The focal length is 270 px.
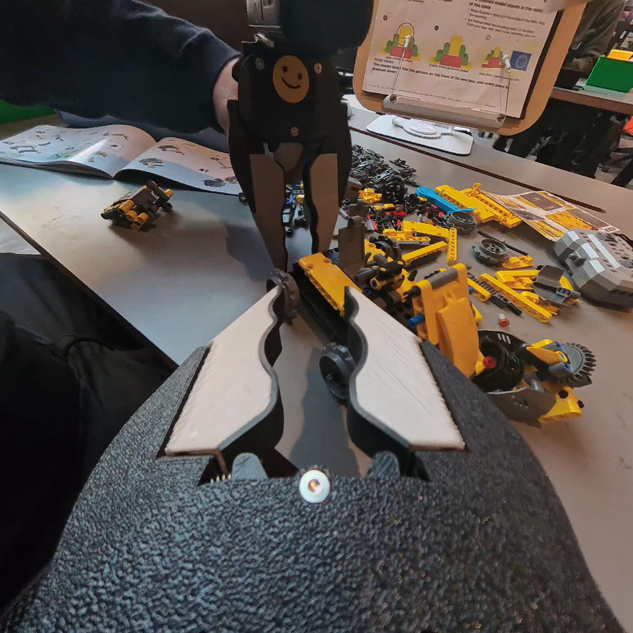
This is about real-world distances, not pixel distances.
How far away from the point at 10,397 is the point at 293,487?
27.0 cm

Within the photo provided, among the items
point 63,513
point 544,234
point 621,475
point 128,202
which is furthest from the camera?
point 544,234

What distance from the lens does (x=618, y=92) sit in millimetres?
1261

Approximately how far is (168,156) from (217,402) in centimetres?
42.7

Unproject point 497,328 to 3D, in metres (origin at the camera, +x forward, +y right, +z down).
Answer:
(0.240, 0.164, 0.011)

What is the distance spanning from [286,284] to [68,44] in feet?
0.881

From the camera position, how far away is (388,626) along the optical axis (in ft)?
0.120

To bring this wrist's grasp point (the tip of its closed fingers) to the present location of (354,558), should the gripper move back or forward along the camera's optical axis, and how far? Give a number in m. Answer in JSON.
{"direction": "back", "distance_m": 0.110}

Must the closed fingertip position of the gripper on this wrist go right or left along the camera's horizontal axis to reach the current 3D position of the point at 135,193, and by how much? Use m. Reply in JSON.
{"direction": "left", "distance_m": 0.188}

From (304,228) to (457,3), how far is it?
482 mm

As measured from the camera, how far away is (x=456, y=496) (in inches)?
1.99

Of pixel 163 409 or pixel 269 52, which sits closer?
pixel 163 409

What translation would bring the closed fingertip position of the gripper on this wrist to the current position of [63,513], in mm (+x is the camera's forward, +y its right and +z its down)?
(51, -194, 166)

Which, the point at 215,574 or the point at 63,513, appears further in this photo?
the point at 63,513

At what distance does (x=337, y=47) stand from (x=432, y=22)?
51.1cm

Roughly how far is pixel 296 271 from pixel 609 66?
2.055 m

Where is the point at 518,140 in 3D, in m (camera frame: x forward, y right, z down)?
(1.679, 1.277, -1.110)

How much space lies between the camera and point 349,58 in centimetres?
158.6

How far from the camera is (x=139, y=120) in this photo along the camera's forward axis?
260 mm

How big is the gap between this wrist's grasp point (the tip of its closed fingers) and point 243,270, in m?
0.129

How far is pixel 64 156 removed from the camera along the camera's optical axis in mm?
342

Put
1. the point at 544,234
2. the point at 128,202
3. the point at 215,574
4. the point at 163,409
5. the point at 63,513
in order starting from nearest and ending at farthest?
the point at 215,574 < the point at 163,409 < the point at 63,513 < the point at 128,202 < the point at 544,234

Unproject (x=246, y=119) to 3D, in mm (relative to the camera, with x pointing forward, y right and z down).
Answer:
(186, -49, -138)

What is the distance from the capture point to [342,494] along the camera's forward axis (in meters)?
0.051

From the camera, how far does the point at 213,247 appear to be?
27.5cm

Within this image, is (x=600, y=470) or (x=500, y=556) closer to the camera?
(x=500, y=556)

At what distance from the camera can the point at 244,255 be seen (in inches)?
10.71
